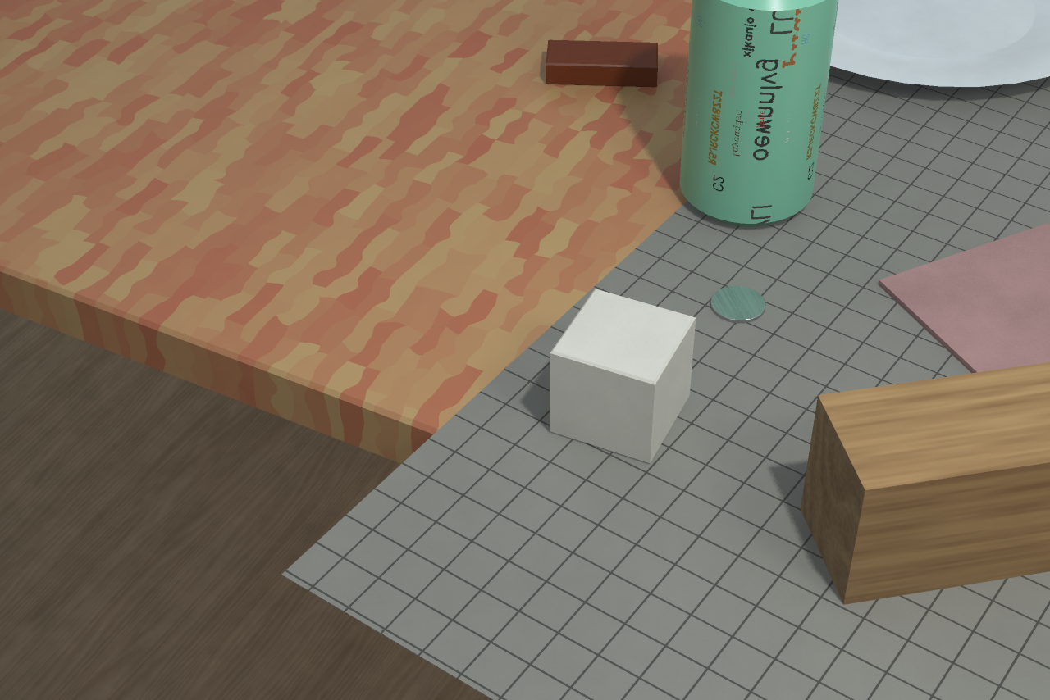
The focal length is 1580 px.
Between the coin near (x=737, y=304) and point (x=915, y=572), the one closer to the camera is point (x=915, y=572).
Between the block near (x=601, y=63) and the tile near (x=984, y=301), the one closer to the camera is the tile.
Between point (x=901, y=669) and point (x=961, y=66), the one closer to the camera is point (x=901, y=669).
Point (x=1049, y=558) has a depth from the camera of 59.1 cm.
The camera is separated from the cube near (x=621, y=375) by 61.6 cm.
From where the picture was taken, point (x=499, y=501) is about 62.6 cm away.
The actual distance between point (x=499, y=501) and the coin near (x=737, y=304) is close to 16.0 cm.
